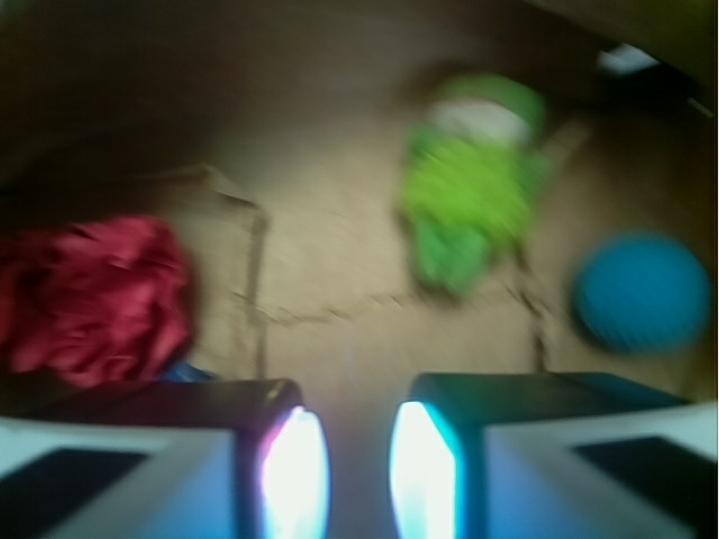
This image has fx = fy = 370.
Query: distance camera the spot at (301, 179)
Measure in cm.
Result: Looks like 14.3 centimeters.
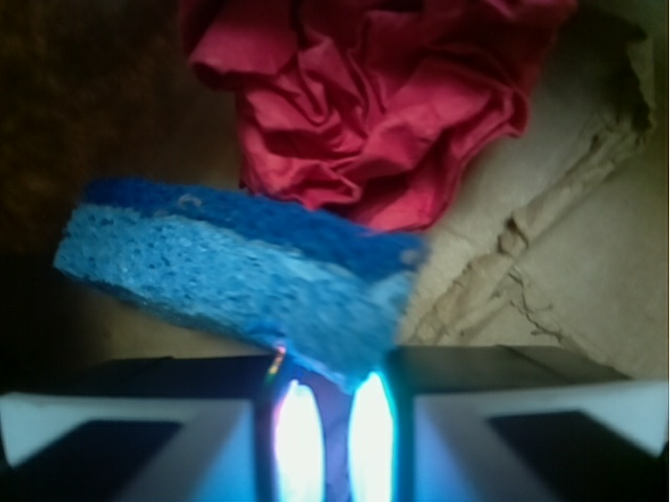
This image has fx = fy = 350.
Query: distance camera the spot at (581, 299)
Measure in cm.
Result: Looks like 6.9 centimeters.
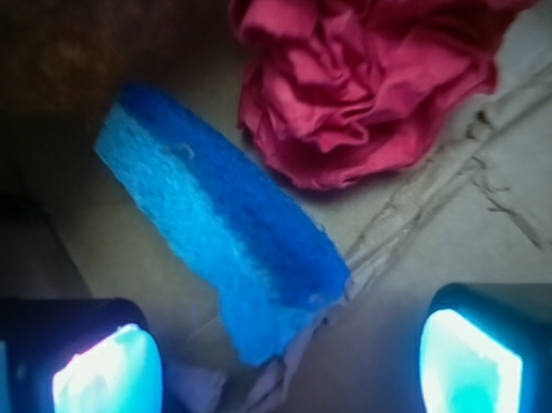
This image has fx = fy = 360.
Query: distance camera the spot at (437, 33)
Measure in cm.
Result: Looks like 6.4 centimeters.
